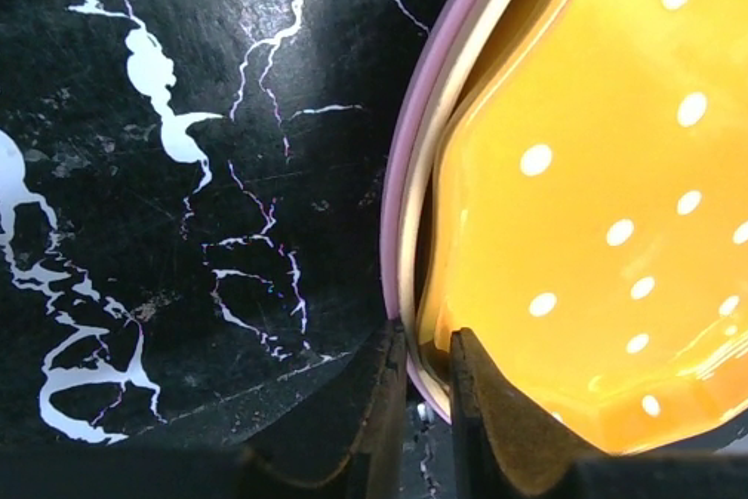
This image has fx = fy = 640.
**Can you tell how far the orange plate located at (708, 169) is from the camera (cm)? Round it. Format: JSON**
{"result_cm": 17}

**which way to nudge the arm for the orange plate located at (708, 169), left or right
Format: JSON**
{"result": "right"}

